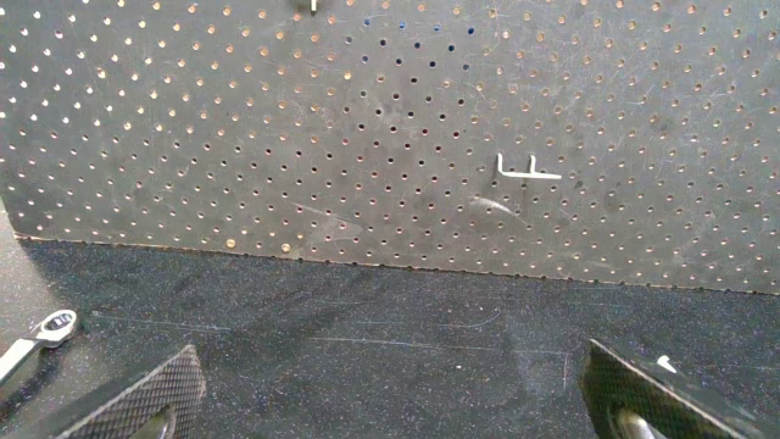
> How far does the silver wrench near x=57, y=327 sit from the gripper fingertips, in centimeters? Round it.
Approximately 31 cm.
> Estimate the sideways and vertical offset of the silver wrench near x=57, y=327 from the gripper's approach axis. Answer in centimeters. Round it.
The gripper should go 25 cm to the left and 13 cm down.
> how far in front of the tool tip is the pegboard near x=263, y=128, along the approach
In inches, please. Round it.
About 10 in along the axis.
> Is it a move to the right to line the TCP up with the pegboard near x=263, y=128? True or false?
false
